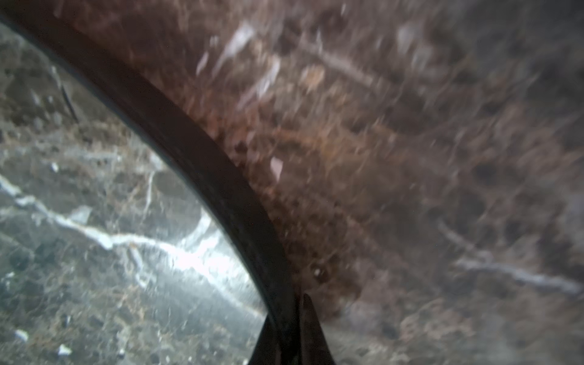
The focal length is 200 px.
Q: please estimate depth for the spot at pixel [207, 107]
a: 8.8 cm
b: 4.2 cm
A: a
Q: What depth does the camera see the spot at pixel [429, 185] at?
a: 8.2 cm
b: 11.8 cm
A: a
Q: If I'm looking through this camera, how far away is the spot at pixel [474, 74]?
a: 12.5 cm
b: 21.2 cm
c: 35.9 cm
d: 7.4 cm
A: d
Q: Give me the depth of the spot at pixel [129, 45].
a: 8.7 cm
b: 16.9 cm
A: a
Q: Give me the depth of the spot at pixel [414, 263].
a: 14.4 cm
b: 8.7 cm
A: b
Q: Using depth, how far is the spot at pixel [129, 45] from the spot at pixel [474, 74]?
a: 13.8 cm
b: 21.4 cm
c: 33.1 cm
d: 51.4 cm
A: a
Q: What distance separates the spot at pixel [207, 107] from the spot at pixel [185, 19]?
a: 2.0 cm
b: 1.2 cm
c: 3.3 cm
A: c
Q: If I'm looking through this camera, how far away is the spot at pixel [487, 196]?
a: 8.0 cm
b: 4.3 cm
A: a
